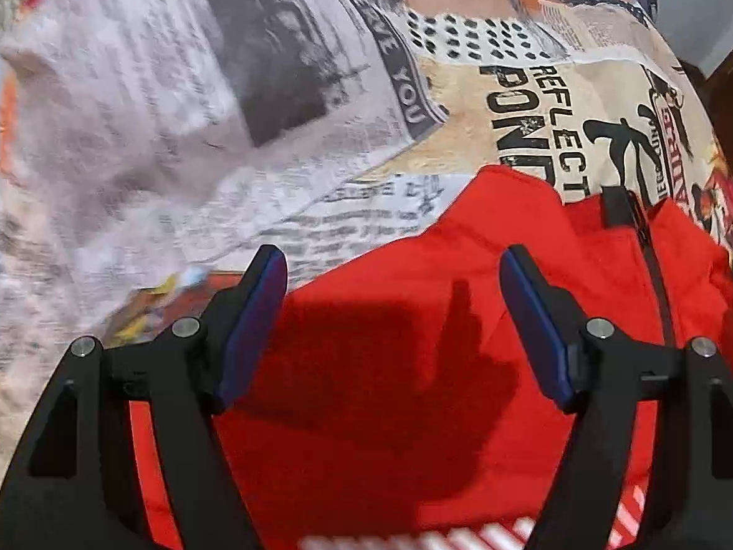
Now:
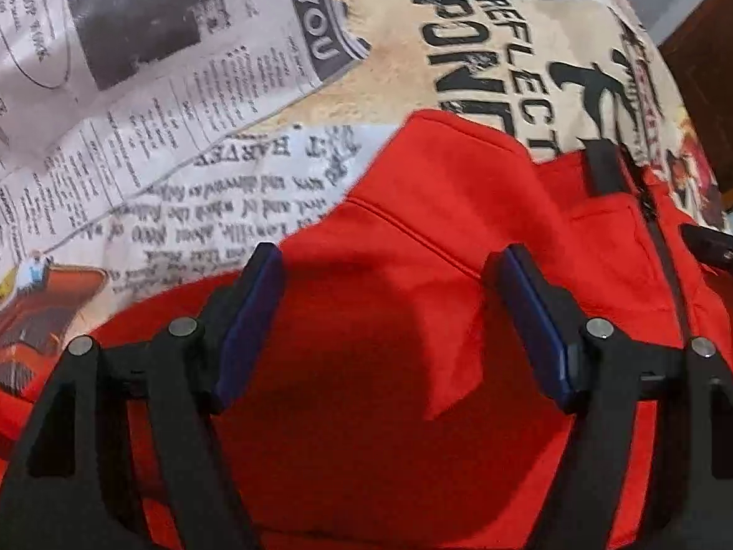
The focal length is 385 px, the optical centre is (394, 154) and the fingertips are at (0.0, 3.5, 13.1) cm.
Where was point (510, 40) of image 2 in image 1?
[554, 105]
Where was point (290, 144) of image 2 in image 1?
[394, 188]
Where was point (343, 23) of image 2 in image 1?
[428, 93]
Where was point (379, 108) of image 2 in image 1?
[458, 162]
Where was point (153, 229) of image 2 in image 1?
[295, 245]
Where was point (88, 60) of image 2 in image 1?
[246, 127]
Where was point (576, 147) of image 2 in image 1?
[598, 191]
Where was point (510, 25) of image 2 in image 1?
[555, 92]
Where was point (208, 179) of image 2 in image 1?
[336, 211]
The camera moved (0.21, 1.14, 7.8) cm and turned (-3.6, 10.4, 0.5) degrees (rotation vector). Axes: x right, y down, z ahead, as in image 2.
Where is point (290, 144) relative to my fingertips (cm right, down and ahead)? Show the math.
Same point in image 1: (394, 188)
Lens distortion: too large to triangulate
Depth ≈ 17.4 cm
Right of the camera = (x − centre x) × depth ÷ focal length = (290 − 394) × 17.4 ÷ 385 = -4.7 cm
Down from the camera = (y − centre y) × depth ÷ focal length = (144 − 154) × 17.4 ÷ 385 = -0.5 cm
Offset = (right, down, depth) − fingertips = (-4.7, -0.5, 17.4) − (0.0, 3.5, 13.1) = (-4.7, -4.0, 4.3) cm
Is that point where the fingertips would close? no
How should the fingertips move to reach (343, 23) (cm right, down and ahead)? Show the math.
Same point in image 1: (428, 93)
Lens distortion: too large to triangulate
Depth ≈ 21.8 cm
Right of the camera ≈ -3.0 cm
Down from the camera ≈ -7.8 cm
Offset = (right, down, depth) − fingertips = (-3.0, -7.8, 21.8) − (0.0, 3.5, 13.1) = (-3.0, -11.3, 8.7) cm
Is that point where the fingertips would close? no
